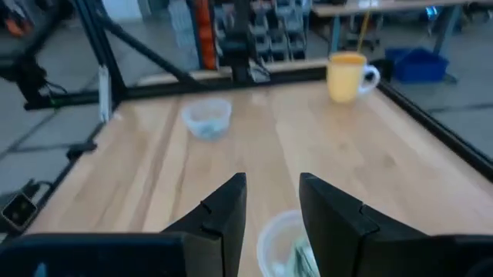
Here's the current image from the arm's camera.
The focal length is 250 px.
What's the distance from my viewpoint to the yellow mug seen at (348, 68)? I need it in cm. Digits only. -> 54.7
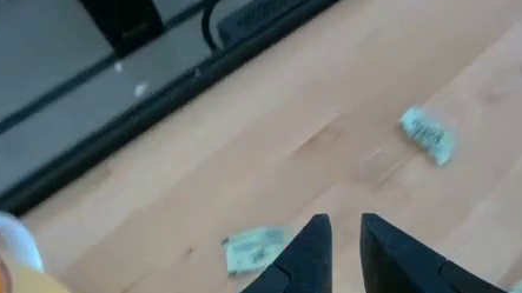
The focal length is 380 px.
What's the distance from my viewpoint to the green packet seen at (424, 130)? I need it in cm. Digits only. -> 33.9
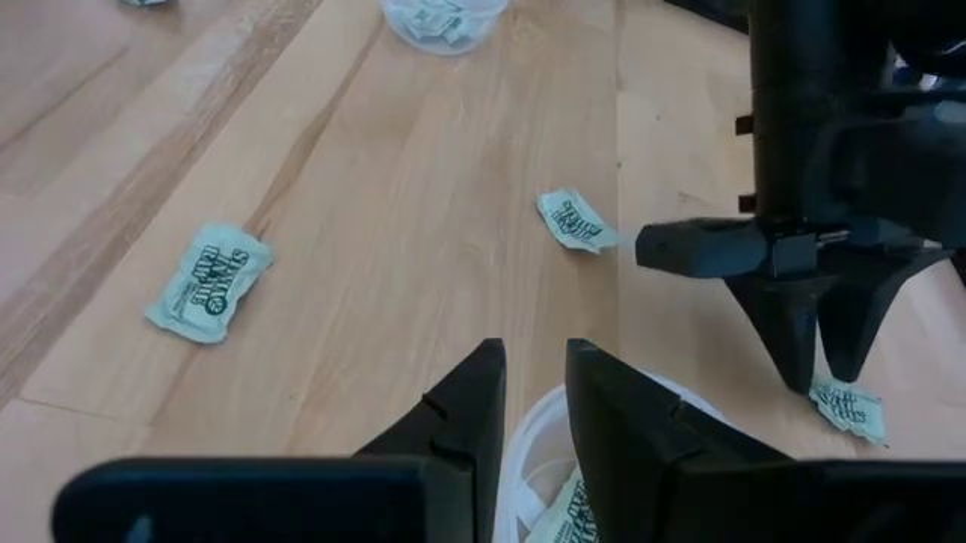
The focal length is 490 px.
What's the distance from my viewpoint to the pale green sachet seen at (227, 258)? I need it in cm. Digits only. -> 21.4
